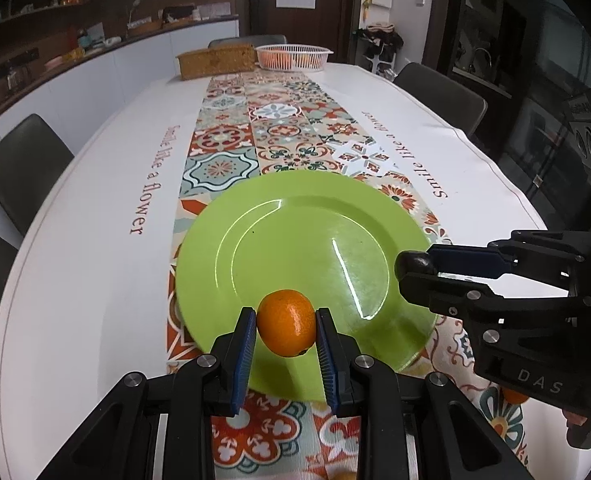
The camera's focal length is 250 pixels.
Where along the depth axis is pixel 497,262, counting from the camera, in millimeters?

Roughly 108 millimeters.

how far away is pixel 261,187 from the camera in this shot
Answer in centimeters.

The depth is 24.9 centimeters.

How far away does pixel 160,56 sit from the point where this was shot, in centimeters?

Pixel 160,56 sits about 115.2 centimeters away.

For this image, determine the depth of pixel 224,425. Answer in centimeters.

12.7 centimeters.

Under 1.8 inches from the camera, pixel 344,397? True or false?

false

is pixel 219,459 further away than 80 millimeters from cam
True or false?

true

